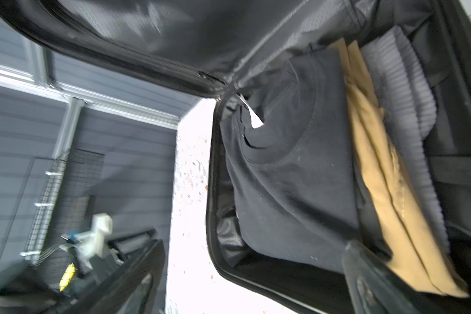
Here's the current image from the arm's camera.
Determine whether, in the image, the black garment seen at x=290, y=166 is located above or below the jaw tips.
Above
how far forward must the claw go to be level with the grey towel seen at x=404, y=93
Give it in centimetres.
12.0
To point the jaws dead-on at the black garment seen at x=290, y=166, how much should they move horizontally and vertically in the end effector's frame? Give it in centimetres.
right 4.4 and down 3.2
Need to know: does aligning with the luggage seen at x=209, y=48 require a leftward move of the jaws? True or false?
True
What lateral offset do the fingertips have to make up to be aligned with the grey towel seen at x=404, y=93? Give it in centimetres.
right 15.0
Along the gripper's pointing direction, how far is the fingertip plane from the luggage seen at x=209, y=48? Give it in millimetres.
290
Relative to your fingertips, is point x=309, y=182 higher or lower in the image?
Higher
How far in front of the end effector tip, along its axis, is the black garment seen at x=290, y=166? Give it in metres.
0.122
